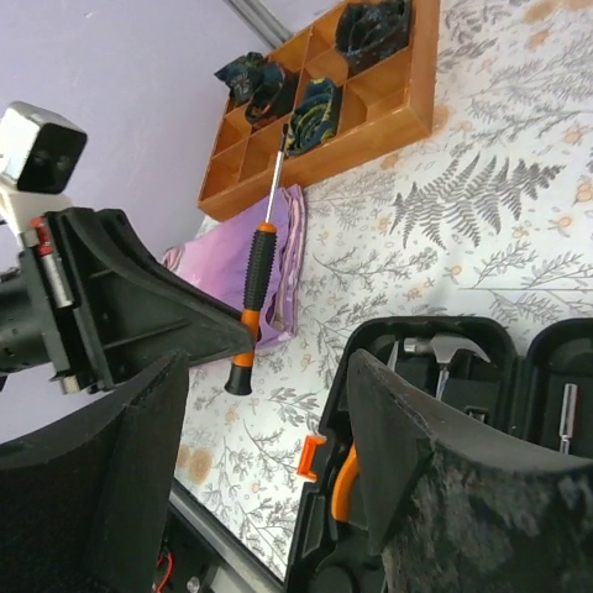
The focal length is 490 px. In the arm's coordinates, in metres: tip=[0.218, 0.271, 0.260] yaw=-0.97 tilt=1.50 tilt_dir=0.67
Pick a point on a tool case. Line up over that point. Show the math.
Tool case: at (513, 392)
Where the gripper would land: (553, 495)
Error right in the picture ≈ 0.004 m
Error up in the picture ≈ 0.059 m
Picture right, in the arm's axes = (cos(yaw), sin(yaw)) = (cos(-0.97), sin(-0.97)) = (0.565, -0.825)
Picture up, in the arm's axes = (-sin(yaw), cos(yaw)) = (0.825, 0.565)
Move = error right · picture right + error up · picture up = 0.004 · (0.565, -0.825) + 0.059 · (0.825, 0.565) = (0.051, 0.030) m
New position = tip + move = (0.218, 0.271) + (0.051, 0.030) = (0.269, 0.301) m
Length of the move = √(0.051² + 0.030²) = 0.059 m
Already lined up (within 0.02 m)? 0.059 ≥ 0.02, so no
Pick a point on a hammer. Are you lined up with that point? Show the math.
Hammer: at (444, 345)
Where the gripper would land: (553, 495)
Error right in the picture ≈ -0.037 m
Error up in the picture ≈ 0.111 m
Picture right, in the arm's axes = (cos(yaw), sin(yaw)) = (cos(-0.97), sin(-0.97)) = (0.565, -0.825)
Picture up, in the arm's axes = (-sin(yaw), cos(yaw)) = (0.825, 0.565)
Move = error right · picture right + error up · picture up = -0.037 · (0.565, -0.825) + 0.111 · (0.825, 0.565) = (0.071, 0.093) m
New position = tip + move = (0.218, 0.271) + (0.071, 0.093) = (0.289, 0.364) m
Length of the move = √(0.071² + 0.093²) = 0.117 m
Lined up (within 0.02 m)? 0.117 ≥ 0.02, so no
